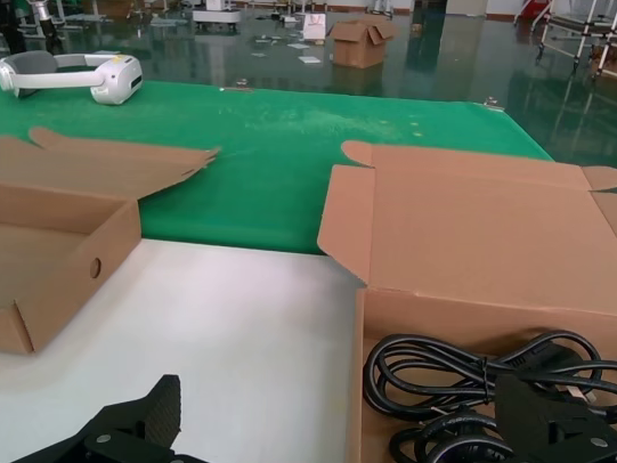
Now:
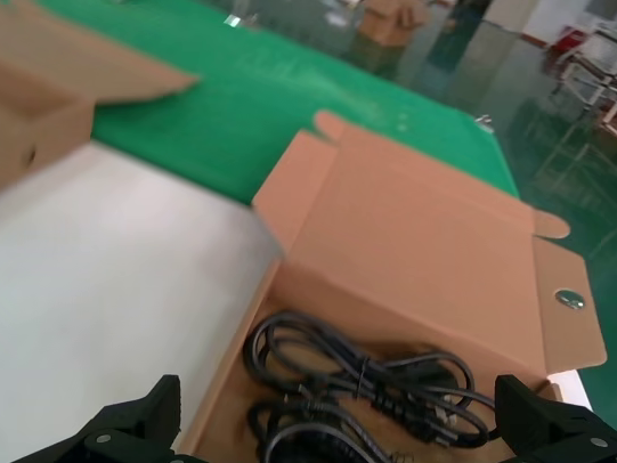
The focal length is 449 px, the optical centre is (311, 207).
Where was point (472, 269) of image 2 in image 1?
[548, 242]
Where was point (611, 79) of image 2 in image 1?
[590, 26]
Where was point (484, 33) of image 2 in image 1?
[451, 26]
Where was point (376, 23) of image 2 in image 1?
[349, 50]
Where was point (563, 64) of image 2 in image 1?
[537, 28]
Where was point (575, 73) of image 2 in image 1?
[552, 33]
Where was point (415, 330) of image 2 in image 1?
[518, 318]
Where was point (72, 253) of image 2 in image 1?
[165, 346]
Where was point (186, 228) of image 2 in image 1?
[259, 290]
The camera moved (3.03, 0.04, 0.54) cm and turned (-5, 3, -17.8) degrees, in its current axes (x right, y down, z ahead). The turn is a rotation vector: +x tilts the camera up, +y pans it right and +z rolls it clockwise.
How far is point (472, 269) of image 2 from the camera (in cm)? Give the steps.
Match in image 1: (548, 242)
Lens distortion: small
With the camera's turn undone = (548, 242) rotated by (5, -3, 17.8) degrees = (502, 268)
Shift in x = 502 - 472 = 30 px
Pixels from centre = 502 - 311 = 191 px
Depth = (focal length * move right - pixels from centre * move ahead) / shift = (449 * 3.03 - 191 * 0.54) / 30 = (1360.47 - 103.14) / 30 = 1257.33 / 30 = 41.9 cm
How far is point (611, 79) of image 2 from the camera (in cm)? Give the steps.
Match in image 1: (590, 26)
Lens distortion: small
With the camera's turn undone = (590, 26) rotated by (5, -3, 17.8) degrees = (614, 78)
Shift in x = 614 - 611 = 3 px, too small to triangulate
Depth by eye ≈ 491.9 cm
